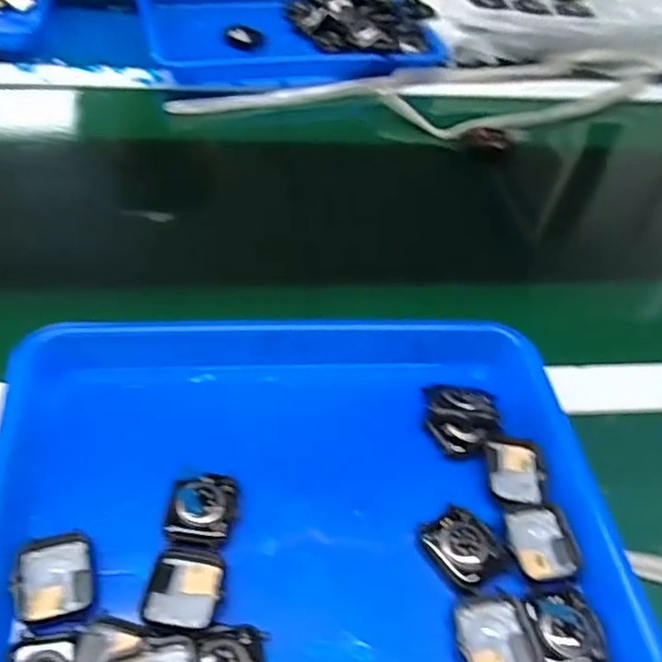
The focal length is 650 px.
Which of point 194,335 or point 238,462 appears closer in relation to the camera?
point 238,462

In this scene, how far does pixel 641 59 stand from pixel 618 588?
67.8 cm

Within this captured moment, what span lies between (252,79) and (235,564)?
0.561 meters

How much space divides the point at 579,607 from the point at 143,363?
0.284 m

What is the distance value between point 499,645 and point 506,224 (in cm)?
162.9

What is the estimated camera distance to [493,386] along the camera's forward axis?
428mm

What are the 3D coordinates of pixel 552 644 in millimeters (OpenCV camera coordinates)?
(108, 154, 313)

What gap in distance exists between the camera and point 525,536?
14.01 inches

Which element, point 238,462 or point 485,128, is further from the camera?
point 485,128

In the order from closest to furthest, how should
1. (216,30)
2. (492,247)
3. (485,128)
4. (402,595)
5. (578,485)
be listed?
(402,595)
(578,485)
(485,128)
(216,30)
(492,247)

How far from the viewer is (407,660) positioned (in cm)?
30.7

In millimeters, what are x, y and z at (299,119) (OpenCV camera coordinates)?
(-34, -223, 706)

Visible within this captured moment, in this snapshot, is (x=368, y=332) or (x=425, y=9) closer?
(x=368, y=332)

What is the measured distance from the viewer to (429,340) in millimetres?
456

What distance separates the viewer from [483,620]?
0.322 m

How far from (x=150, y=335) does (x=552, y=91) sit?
1.855 feet

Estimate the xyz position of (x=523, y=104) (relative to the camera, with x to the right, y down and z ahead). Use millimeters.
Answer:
(222, -259, 779)

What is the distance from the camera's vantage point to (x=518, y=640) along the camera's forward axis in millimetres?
317

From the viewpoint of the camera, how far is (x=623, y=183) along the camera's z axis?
5.306 ft

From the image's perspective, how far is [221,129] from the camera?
0.679 meters

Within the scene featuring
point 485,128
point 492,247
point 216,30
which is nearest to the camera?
point 485,128

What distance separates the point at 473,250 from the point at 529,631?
1.469 metres

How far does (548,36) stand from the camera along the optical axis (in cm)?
77.4
